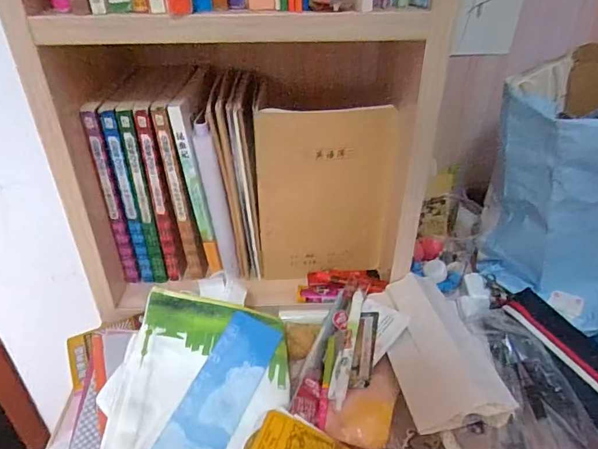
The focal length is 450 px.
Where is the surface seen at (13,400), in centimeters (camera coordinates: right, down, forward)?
(-51.6, 31.6, 80.5)

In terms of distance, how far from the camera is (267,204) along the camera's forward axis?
18.77 inches

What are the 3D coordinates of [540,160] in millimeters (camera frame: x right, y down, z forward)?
(215, -57, 398)

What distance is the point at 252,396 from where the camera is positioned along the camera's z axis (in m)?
0.371

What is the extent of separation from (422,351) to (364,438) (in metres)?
0.089

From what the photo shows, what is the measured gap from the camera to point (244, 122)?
1.403 feet

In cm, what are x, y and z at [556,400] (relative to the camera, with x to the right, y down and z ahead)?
(21.5, 14.6, 37.3)

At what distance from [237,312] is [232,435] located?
0.103 meters

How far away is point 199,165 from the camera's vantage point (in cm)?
44.3

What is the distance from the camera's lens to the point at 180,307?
392mm

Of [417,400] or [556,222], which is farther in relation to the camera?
[556,222]

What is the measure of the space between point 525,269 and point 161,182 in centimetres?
40.0

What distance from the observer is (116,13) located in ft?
1.103

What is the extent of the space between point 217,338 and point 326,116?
22.6 cm

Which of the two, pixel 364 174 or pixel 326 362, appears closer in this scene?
pixel 326 362

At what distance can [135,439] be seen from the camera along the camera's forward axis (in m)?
0.327

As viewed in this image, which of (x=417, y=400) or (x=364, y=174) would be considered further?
(x=364, y=174)

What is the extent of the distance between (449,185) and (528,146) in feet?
0.555

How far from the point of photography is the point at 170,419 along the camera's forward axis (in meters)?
0.344

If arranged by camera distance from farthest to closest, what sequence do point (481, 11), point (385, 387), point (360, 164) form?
1. point (481, 11)
2. point (360, 164)
3. point (385, 387)

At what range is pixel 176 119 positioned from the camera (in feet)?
1.356

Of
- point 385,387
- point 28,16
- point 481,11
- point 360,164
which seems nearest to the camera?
point 28,16

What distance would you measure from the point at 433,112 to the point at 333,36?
10.4cm
